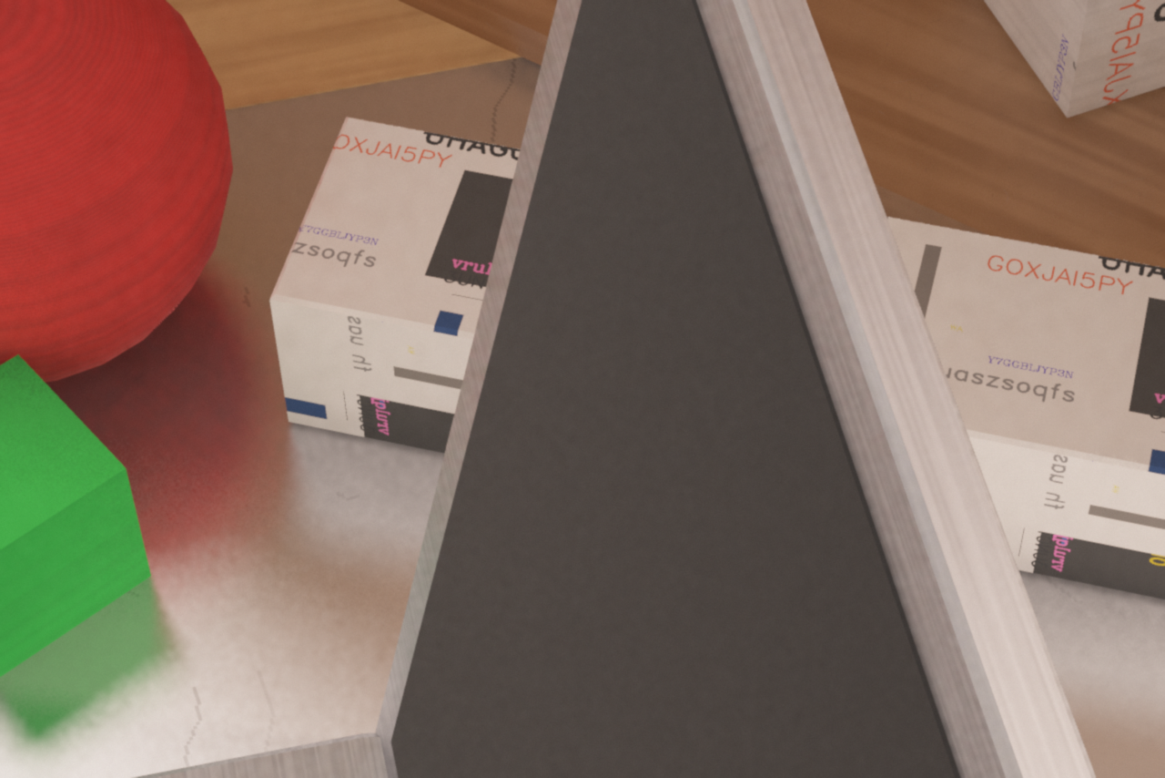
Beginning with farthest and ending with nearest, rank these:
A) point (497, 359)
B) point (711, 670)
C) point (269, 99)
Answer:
point (269, 99), point (497, 359), point (711, 670)

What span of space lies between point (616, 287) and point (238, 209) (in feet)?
0.800

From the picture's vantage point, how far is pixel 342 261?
50.7cm

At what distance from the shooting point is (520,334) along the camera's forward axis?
376 mm

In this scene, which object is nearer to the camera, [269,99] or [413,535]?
[413,535]

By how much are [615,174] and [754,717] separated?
0.072 metres

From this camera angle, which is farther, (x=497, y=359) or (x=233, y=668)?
(x=233, y=668)

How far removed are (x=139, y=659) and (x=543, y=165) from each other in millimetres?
175

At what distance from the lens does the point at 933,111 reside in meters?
0.565

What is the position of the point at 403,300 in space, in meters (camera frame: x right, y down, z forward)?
(-0.032, -0.016, 0.501)

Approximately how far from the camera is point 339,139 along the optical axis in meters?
0.525

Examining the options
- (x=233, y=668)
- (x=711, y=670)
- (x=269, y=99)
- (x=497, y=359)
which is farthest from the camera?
(x=269, y=99)

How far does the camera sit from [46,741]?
0.491 metres

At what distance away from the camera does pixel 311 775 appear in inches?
18.59

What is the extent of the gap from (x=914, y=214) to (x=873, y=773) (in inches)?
11.87

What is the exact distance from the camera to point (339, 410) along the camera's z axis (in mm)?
524

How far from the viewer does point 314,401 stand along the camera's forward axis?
0.524 metres

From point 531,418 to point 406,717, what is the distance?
0.097 m

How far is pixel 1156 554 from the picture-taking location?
49.5cm

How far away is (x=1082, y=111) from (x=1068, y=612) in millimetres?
112

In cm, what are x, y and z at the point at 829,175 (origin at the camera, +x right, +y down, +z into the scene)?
(2.4, -2.1, 27.6)

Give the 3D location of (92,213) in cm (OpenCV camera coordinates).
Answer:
(-8.4, -3.0, 48.8)

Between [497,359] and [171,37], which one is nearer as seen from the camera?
[497,359]
